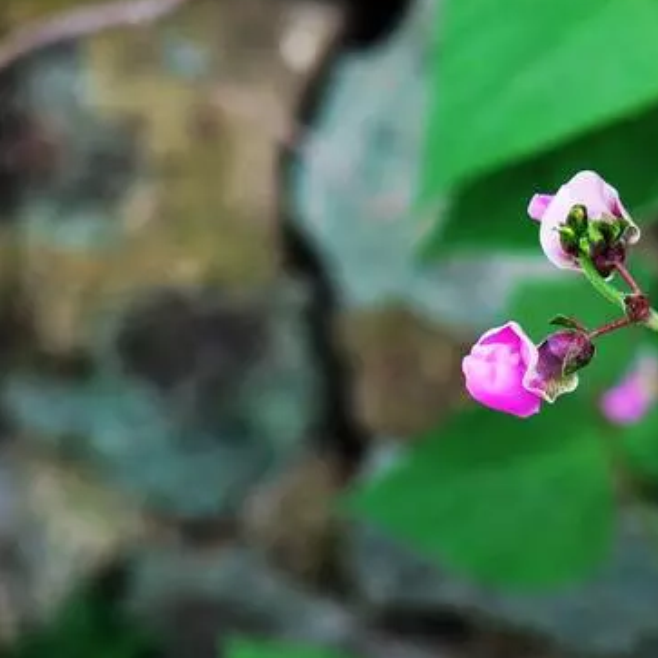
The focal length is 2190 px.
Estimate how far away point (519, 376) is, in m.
0.28
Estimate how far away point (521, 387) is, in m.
0.28
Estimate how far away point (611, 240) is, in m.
0.29
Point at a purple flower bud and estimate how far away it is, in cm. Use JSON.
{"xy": [559, 363], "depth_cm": 28.5}
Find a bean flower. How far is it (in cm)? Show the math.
Location: (524, 368)
Opposite edges: (466, 379), (591, 356)
Size in pixels = sqrt((591 - 466)^2 + (379 - 356)^2) = 127 px
Real size ≈ 1.6 cm
Depth = focal length * real size / size in pixels = 2190 * 1.6 / 127 = 27.6 cm
